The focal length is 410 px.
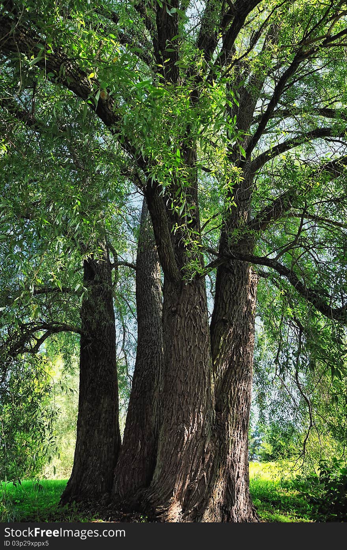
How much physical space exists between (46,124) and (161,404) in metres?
3.17

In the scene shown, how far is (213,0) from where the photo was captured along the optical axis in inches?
176

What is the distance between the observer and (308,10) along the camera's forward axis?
4.01m

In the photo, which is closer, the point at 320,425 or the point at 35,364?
the point at 35,364

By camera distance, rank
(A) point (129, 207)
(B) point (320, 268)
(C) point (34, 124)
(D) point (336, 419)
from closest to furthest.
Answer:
1. (C) point (34, 124)
2. (B) point (320, 268)
3. (D) point (336, 419)
4. (A) point (129, 207)

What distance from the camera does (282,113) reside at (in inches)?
177

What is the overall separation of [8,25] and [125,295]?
214 inches

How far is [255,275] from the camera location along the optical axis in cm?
525

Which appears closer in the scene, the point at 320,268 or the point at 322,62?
the point at 320,268

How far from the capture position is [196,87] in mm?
2711

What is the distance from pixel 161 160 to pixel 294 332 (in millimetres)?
2192

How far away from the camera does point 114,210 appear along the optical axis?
364cm

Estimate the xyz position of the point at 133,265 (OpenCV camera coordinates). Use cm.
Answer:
(-67, -16, 699)

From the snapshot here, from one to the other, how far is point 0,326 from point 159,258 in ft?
5.55

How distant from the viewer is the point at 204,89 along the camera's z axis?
271cm

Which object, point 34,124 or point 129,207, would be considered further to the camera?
point 129,207

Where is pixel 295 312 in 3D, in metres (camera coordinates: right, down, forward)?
(1.17, 0.36, 3.97)

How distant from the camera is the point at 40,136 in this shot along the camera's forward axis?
124 inches

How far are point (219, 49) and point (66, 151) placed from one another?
294 centimetres

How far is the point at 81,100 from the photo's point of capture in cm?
288

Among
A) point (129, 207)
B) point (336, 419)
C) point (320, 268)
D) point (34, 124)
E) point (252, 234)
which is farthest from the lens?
point (129, 207)

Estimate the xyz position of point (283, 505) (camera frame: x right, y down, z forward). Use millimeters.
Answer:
(1639, 3415, 6129)

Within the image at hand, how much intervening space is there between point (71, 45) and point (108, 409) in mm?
4605
